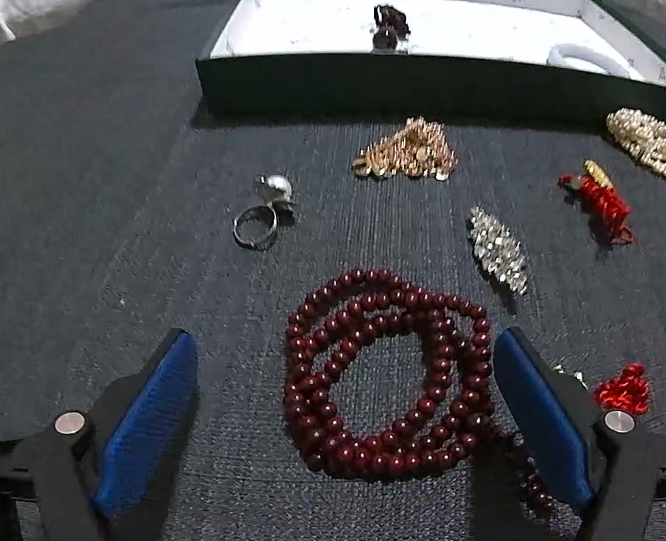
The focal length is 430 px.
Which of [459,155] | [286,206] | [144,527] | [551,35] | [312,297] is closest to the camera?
[144,527]

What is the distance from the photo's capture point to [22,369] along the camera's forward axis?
0.126 metres

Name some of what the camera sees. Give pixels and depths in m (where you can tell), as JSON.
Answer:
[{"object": "crystal brooch", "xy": [498, 250], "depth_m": 0.149}, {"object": "dark red bead necklace", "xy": [382, 385]}, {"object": "ring", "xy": [263, 210]}, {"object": "red knot charm", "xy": [600, 197], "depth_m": 0.158}, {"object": "green tray", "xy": [451, 94], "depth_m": 0.199}, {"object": "gold chain", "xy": [408, 152]}]

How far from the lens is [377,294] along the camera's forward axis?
14.1cm

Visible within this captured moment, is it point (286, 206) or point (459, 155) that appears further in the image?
point (459, 155)

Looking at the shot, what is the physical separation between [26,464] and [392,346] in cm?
10.8

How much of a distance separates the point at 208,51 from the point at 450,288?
0.175 metres

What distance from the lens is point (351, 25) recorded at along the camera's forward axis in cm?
28.2

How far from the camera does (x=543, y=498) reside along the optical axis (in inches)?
3.94

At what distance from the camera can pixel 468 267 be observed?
15.3 cm

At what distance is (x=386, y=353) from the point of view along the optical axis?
0.133 metres

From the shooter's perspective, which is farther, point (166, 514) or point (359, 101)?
point (359, 101)

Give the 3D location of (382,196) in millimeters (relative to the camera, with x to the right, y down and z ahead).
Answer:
(20, -31, 175)

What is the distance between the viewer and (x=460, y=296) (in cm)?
14.5

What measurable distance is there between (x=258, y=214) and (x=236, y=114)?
0.249 feet

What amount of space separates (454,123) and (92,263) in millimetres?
184

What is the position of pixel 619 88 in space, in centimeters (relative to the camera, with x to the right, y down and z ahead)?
(16.2, -9.8, 18.5)

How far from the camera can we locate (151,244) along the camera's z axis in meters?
0.161
